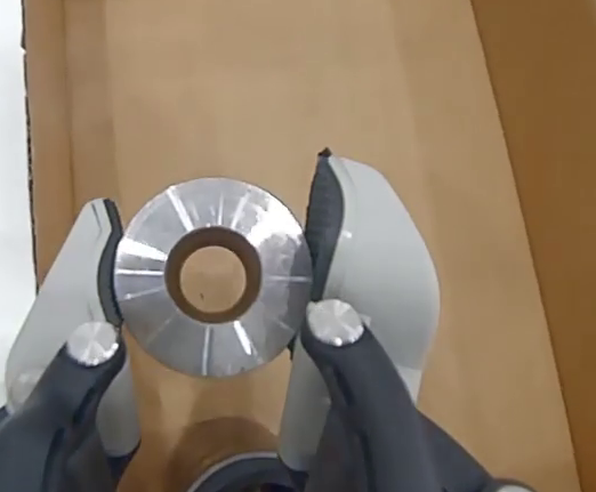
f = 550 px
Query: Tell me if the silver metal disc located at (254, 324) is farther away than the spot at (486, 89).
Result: No
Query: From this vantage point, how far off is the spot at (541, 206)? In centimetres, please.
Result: Its depth is about 24.6 cm.
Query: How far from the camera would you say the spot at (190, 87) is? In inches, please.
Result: Roughly 9.2 in from the viewpoint.
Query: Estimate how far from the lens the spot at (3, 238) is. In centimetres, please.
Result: Somewhere near 21.4 cm.
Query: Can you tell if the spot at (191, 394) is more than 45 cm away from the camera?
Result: No
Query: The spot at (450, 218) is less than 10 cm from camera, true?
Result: No
